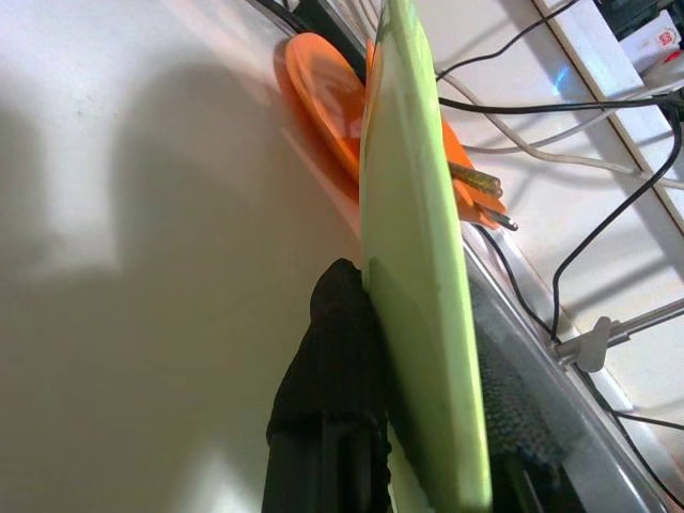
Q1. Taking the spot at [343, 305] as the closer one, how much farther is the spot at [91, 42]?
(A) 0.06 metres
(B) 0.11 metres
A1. (B)

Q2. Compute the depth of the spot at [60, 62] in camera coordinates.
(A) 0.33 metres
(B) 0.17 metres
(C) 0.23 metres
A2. (B)

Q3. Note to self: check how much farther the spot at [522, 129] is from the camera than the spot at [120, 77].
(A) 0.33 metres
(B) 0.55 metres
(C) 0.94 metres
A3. (A)

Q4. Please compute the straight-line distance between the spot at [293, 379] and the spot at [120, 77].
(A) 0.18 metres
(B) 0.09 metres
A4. (A)

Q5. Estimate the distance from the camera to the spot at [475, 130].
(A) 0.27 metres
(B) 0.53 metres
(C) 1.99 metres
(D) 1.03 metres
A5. (B)

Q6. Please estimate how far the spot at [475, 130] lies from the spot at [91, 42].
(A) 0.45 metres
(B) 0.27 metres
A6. (A)

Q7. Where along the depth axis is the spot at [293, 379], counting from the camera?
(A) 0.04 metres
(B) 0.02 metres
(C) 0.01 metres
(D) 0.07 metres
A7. (D)

